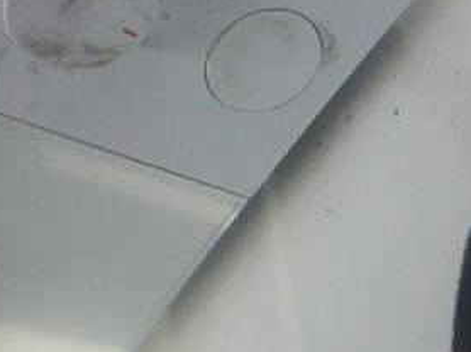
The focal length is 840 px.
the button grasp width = 3.5 centimeters
